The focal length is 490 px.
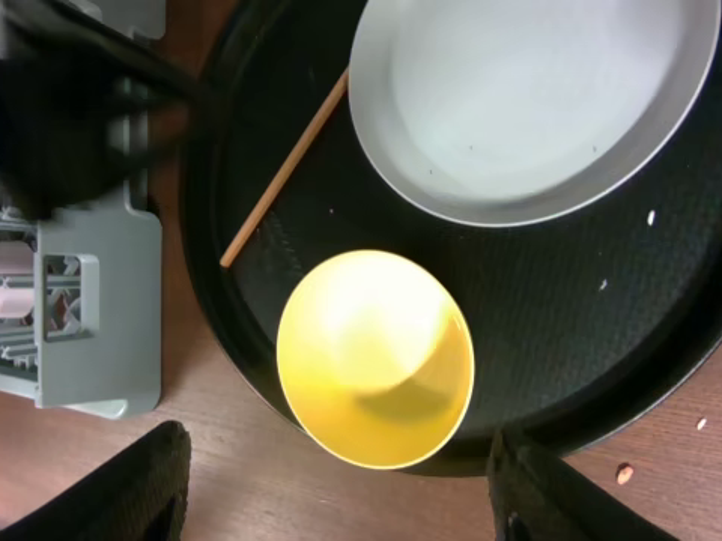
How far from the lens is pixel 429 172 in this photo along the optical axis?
0.304 meters

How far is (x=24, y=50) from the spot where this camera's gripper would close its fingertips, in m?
0.177

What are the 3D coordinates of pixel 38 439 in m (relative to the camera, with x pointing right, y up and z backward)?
(-0.337, -0.177, -0.489)

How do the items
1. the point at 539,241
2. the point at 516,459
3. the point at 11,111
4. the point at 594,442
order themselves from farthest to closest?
the point at 539,241, the point at 594,442, the point at 11,111, the point at 516,459

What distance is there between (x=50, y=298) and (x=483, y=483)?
32.1cm

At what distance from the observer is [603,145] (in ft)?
0.862

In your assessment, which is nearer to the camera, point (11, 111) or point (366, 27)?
point (11, 111)

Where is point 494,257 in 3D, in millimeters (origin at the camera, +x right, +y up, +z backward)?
(78, 8, -290)

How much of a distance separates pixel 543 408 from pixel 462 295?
0.077 meters

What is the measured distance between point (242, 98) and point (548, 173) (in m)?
0.232

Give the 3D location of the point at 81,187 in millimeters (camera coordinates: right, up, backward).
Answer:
(-119, 36, -202)

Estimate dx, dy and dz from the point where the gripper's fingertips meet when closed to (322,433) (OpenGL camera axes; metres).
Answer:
(-0.018, -0.062, -0.192)

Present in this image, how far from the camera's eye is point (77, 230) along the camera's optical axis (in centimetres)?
34.7

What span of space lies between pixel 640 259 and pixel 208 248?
11.48 inches

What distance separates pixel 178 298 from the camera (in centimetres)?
40.2

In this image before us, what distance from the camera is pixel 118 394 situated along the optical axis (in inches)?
14.68

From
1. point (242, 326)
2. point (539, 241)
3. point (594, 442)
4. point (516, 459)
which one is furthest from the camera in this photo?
point (242, 326)

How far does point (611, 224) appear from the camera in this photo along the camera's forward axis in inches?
10.37

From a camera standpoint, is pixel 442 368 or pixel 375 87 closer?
pixel 442 368

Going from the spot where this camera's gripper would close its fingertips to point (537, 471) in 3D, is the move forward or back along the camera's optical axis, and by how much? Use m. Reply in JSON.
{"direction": "back", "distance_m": 0.020}

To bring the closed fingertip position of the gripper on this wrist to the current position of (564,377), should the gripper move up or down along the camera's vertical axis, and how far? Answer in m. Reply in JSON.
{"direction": "down", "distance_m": 0.024}

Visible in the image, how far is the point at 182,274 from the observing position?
400 millimetres

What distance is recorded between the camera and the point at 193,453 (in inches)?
15.57

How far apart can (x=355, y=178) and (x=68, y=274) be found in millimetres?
226

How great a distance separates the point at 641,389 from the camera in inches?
9.68

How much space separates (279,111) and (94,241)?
0.558 ft

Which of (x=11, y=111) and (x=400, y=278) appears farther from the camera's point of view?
(x=400, y=278)
